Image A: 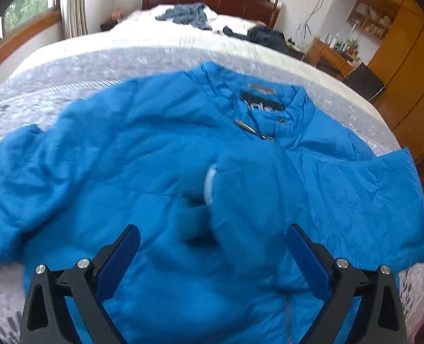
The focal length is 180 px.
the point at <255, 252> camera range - 11.0 cm
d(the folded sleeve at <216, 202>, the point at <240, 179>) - 2.5 cm
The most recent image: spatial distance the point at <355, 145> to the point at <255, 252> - 26.8 cm
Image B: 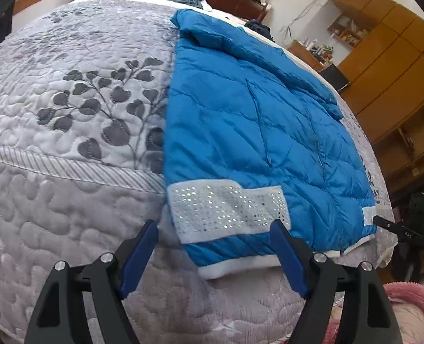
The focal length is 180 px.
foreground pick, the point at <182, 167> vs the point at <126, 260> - the point at <126, 260>
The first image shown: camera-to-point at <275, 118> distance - 21.9 cm
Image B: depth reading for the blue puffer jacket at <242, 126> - 17.8 cm
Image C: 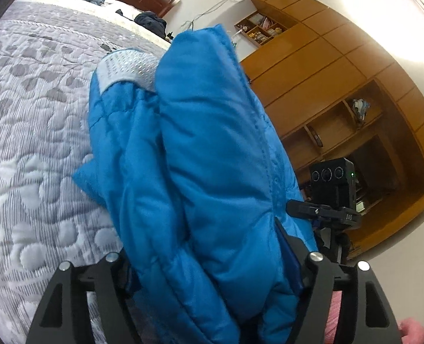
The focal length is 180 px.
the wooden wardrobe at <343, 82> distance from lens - 124.3 cm
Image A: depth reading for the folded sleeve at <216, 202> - 12.0 cm
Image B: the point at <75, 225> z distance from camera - 10.1 cm
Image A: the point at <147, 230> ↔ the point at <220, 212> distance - 5.9 cm
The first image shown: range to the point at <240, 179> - 12.9 cm
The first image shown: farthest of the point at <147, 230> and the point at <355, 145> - the point at <355, 145>
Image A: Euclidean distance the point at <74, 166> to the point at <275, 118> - 23.5 cm
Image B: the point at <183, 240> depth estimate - 11.4 cm
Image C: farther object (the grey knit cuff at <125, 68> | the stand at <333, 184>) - the stand
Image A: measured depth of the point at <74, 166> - 12.6 cm
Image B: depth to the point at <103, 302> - 4.3 cm
